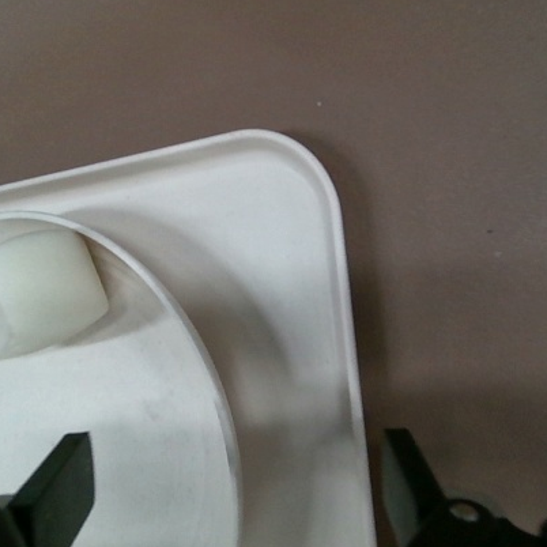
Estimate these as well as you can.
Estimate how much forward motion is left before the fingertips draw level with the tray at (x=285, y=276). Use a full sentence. In the pointing direction, the distance still to close between the jaws and the tray is 34 millimeters.
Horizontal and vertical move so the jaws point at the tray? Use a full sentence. Getting the TCP in line with the tray takes 16 millimeters right and 47 millimeters up.
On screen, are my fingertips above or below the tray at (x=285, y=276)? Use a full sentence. The fingertips appear below the tray at (x=285, y=276) in the 2D image.
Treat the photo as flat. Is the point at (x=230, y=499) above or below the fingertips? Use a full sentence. In the photo, the point at (x=230, y=499) is below the fingertips.
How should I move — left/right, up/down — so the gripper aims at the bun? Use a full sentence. In the plane normal to the approach direction, the tool must move to align with the bun by 76 millimeters left and 42 millimeters up.
